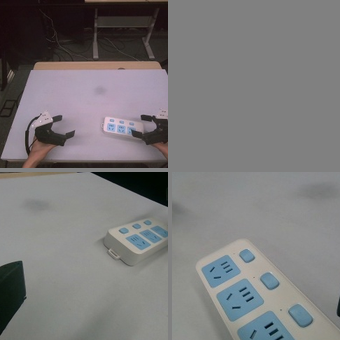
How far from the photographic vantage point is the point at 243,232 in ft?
0.927

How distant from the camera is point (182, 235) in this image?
0.303 m

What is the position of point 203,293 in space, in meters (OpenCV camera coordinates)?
(-0.062, 0.045, 0.216)

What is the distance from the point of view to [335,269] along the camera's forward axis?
21.6cm

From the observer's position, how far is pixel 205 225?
312mm

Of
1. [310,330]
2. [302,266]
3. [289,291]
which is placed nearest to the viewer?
[310,330]

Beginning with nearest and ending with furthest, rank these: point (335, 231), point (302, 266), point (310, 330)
point (310, 330) < point (302, 266) < point (335, 231)

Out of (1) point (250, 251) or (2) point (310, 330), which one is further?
(1) point (250, 251)

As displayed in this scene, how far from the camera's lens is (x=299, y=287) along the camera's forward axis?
0.677 ft

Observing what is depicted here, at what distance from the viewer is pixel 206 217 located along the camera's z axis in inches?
12.98

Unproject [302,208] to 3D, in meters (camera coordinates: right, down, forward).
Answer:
(0.068, -0.071, 0.299)

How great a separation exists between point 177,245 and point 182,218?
0.265ft

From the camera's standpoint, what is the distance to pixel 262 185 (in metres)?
0.372

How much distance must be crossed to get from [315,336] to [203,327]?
107 millimetres

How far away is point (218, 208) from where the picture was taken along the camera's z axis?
1.124 ft

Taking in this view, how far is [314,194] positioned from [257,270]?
0.629ft

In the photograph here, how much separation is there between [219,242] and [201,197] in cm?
16.2

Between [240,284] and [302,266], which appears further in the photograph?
[302,266]

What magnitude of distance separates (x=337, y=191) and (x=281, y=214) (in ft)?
0.309

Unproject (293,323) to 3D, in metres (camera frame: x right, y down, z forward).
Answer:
(0.029, 0.052, 0.151)

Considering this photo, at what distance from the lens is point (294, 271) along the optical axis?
0.221 metres

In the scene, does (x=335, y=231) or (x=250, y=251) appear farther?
(x=335, y=231)

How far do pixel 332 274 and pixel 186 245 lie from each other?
204mm
